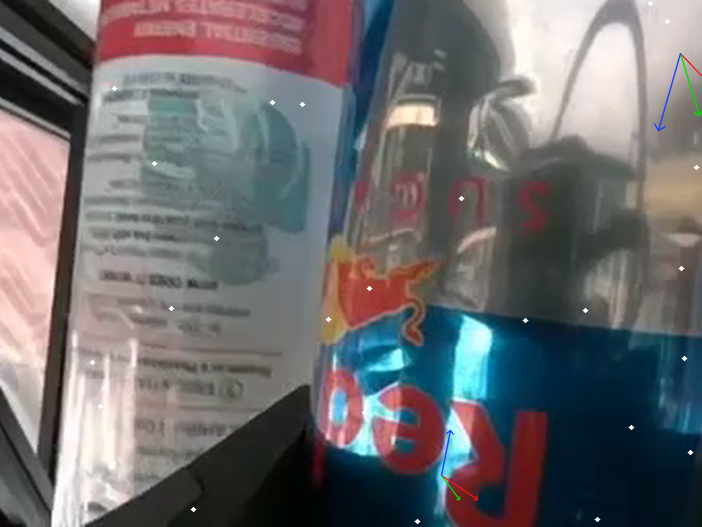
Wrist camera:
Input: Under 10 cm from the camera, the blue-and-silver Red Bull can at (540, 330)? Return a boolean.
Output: True
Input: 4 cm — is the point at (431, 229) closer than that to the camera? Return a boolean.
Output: False
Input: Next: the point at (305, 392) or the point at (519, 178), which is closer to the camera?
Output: The point at (519, 178).
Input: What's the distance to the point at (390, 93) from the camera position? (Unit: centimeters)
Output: About 7.1 cm.
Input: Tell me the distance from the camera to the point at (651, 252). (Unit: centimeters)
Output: About 6.3 cm.
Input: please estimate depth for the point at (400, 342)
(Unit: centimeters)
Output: About 6.7 cm.
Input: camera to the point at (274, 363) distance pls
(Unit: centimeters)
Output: About 12.2 cm.
